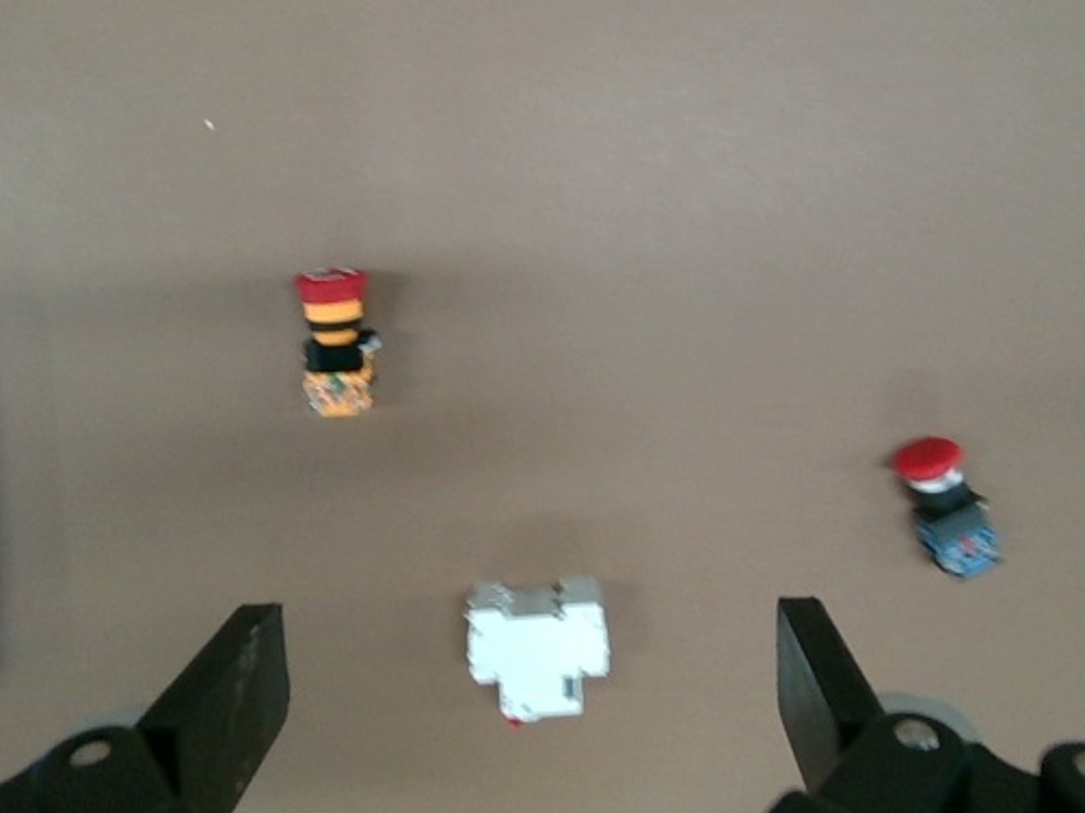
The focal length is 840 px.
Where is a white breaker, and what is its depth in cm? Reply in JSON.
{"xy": [534, 641], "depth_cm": 47.1}
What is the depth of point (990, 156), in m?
0.478
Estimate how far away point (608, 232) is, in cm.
47.3
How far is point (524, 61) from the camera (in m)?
0.456
